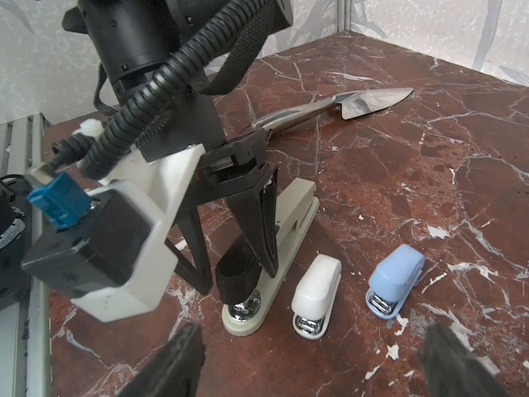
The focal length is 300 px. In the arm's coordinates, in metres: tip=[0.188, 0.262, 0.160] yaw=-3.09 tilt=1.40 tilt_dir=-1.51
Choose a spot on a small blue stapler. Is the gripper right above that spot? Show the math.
Small blue stapler: at (396, 275)
Spot straight below the gripper: below the image
Gap right in the image ~ 0.063 m
Gap up in the image ~ 0.095 m
Image right, in the arm's axes = (cos(yaw), sin(yaw)) = (cos(-3.09), sin(-3.09)) = (-0.999, -0.052)
Image up, in the arm's axes = (-sin(yaw), cos(yaw)) = (0.052, -0.999)
Move = gap right * image right + gap up * image up = 0.063 * (-0.999, -0.052) + 0.095 * (0.052, -0.999) = (-0.058, -0.098) m
New position = tip + move = (0.188, 0.262) + (-0.058, -0.098) = (0.130, 0.164) m
Distance to move = sqrt((-0.058)**2 + (-0.098)**2) = 0.114 m
Lined up (within 0.02 m)? 0.114 >= 0.02, so no
